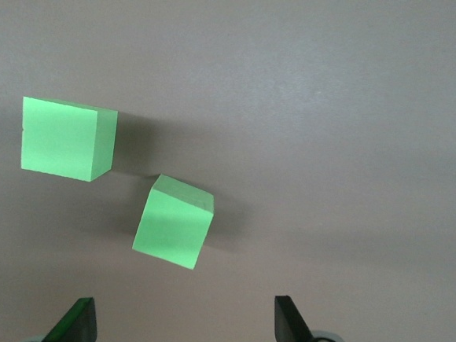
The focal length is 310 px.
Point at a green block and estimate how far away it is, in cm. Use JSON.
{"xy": [68, 137], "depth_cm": 25.0}
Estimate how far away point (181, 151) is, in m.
0.310
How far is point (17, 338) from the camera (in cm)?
37.6
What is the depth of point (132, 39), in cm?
28.3
